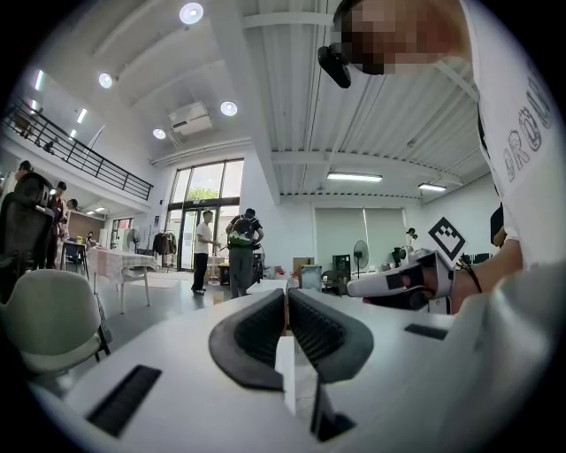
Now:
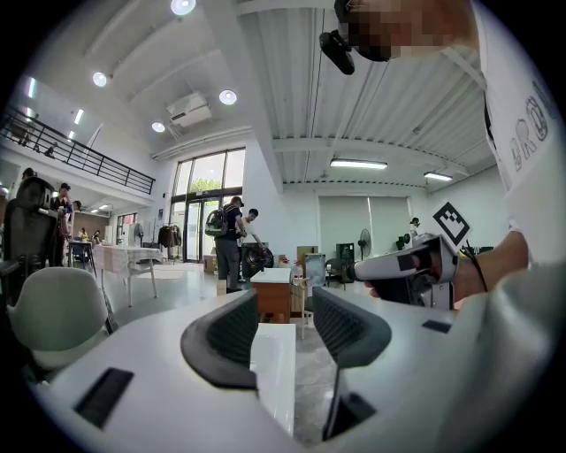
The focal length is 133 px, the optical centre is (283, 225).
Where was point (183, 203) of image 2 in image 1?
[180, 211]
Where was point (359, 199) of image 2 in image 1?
[355, 211]
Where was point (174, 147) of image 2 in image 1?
[174, 154]
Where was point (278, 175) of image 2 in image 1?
[275, 187]
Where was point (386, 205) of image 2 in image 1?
[381, 217]
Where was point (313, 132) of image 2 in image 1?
[311, 145]
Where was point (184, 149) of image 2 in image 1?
[183, 157]
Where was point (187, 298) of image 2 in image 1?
[181, 308]
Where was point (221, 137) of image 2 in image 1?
[220, 147]
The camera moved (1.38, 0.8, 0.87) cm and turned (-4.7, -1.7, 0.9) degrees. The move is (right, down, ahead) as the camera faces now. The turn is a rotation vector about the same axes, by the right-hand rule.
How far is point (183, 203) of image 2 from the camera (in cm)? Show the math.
Match in image 1: (180, 211)
Lens distortion: too large to triangulate
Depth ≈ 463.9 cm
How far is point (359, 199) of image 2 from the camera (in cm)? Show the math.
Match in image 1: (355, 211)
Lens distortion: too large to triangulate
Depth ≈ 393.3 cm
